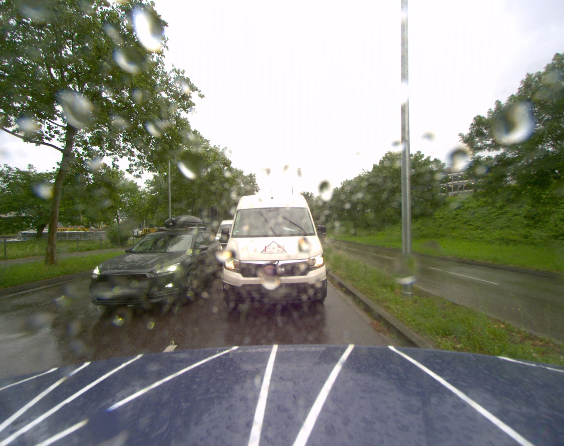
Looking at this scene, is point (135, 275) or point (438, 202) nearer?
point (135, 275)

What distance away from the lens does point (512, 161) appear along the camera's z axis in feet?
35.7

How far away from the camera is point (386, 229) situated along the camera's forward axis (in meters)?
39.1

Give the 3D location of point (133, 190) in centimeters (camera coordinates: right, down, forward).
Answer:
(-2767, -603, 4132)

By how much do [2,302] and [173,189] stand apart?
1785cm

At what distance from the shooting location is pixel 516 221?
1909 centimetres

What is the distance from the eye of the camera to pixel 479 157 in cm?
1254

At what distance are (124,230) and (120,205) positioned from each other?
13.3 m

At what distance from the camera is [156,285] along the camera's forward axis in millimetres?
3974

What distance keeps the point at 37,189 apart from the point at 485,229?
43.0m

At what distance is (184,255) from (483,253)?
16.5 m

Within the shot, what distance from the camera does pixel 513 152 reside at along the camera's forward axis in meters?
9.51

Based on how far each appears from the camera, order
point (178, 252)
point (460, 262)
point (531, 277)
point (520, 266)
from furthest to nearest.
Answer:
1. point (460, 262)
2. point (520, 266)
3. point (531, 277)
4. point (178, 252)

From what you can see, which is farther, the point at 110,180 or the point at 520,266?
the point at 110,180

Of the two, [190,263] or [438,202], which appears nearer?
[190,263]

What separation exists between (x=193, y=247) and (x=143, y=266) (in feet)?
4.16

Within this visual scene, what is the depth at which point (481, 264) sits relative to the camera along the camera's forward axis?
11.0m

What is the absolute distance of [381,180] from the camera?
81.4ft

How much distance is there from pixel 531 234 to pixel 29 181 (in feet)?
141

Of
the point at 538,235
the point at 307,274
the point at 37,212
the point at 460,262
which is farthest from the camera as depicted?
the point at 37,212

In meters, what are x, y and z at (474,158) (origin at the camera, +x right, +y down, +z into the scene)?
(10.36, -3.44, 12.65)

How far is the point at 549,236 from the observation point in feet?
47.7

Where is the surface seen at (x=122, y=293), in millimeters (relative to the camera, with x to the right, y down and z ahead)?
(-2845, 1256, 3854)
